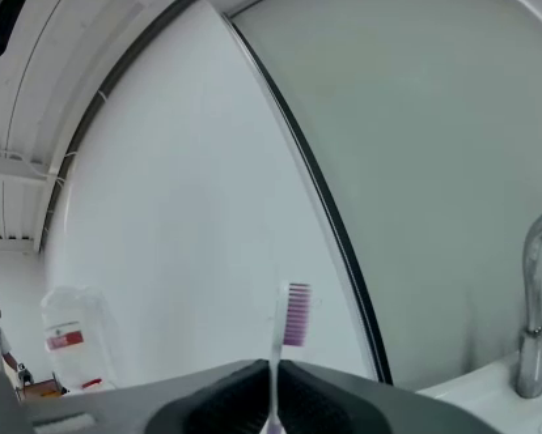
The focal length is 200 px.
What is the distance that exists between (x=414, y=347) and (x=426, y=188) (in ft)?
1.163

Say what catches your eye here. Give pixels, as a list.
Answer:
- faucet (529, 348)

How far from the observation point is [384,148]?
44.6cm

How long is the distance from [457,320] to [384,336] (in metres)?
0.171

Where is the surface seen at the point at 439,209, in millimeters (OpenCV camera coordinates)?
(367, -34, 363)

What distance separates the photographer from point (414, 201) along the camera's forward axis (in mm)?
389

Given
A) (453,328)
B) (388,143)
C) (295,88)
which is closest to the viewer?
(453,328)

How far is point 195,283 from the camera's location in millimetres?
426

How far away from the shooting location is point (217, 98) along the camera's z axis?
530 millimetres

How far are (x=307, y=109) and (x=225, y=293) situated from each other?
542 mm

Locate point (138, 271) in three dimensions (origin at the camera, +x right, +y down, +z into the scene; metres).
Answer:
(-0.427, 0.155, 0.550)

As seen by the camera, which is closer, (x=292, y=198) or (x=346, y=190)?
(x=292, y=198)

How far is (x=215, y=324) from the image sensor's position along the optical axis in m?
0.380

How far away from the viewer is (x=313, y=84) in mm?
576

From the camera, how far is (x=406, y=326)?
327 millimetres

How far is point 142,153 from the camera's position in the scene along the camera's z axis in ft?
2.201

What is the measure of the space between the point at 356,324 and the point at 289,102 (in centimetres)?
61.9
